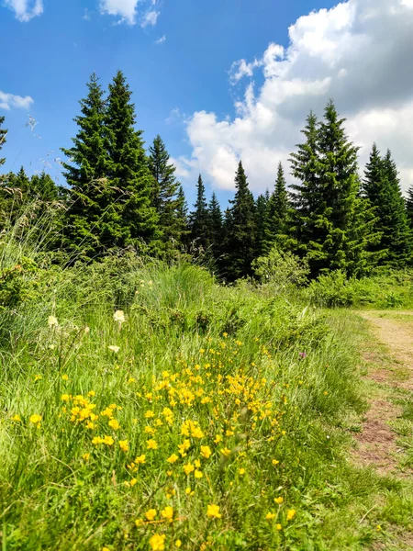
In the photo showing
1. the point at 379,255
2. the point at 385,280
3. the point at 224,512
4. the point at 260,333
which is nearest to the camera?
the point at 224,512

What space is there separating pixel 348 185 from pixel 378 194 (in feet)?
40.5

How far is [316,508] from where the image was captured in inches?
68.3

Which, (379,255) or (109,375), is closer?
(109,375)

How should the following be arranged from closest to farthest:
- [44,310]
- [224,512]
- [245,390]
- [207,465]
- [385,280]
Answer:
[224,512]
[207,465]
[245,390]
[44,310]
[385,280]

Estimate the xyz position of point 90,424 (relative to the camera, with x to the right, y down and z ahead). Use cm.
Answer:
(-52, 67, 145)

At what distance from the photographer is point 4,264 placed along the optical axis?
3.01 m

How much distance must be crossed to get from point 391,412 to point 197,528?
2.57 m

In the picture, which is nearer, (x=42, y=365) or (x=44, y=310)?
(x=42, y=365)

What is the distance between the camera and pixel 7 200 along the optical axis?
3.78 meters

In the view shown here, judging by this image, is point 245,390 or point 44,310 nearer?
point 245,390

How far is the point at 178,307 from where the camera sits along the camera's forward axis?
449 centimetres

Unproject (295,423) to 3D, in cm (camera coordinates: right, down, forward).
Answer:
(65, 109, 237)

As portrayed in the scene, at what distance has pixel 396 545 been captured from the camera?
5.16 ft

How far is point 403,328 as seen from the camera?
26.7ft

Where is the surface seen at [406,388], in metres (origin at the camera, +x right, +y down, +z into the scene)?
(2.32, 1.32, 3.75)

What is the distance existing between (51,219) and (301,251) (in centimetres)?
1826

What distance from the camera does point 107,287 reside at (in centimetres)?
506

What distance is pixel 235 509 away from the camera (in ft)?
4.97

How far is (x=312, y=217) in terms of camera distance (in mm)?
20469

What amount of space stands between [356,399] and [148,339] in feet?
7.27

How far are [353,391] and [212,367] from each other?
159cm

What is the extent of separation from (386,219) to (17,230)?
31496 millimetres
